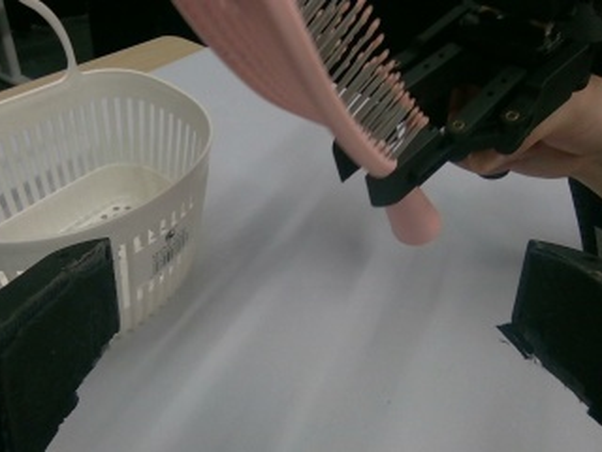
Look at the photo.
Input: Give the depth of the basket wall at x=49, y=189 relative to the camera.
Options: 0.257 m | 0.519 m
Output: 0.257 m
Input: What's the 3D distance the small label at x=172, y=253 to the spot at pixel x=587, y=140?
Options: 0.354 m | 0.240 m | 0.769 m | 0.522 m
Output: 0.240 m
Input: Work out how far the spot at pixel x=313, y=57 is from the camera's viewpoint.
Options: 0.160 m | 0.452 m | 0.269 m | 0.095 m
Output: 0.095 m
